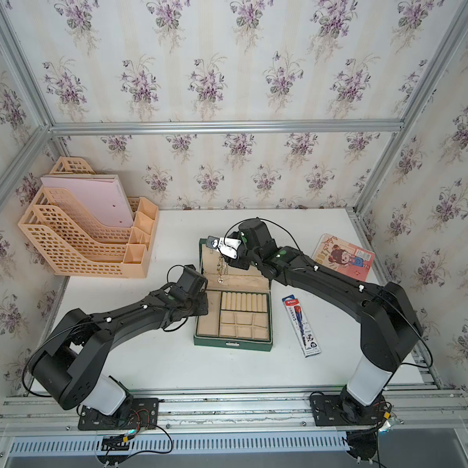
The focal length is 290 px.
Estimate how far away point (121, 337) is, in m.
0.505
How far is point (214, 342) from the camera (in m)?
0.826
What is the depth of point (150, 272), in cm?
103.9
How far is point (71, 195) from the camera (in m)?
0.931
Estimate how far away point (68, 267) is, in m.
0.979
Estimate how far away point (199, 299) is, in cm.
81.4
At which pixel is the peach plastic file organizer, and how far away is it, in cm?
(59, 228), 95.3 cm
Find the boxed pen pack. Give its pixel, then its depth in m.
(309, 346), 0.850 m
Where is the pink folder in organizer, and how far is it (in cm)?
(107, 204), 97.0 cm
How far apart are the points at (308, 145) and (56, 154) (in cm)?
91.1
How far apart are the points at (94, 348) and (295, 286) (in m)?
0.405
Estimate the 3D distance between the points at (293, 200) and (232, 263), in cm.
60.5
